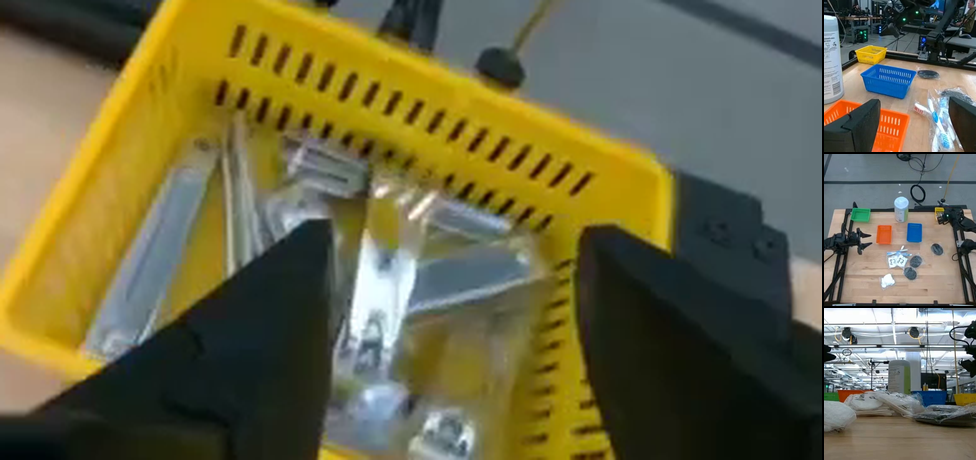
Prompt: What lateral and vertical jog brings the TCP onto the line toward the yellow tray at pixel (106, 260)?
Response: 0.080 m to the left and 0.054 m down to line up with the yellow tray at pixel (106, 260).

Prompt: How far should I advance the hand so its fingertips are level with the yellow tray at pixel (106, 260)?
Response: 0.089 m forward.

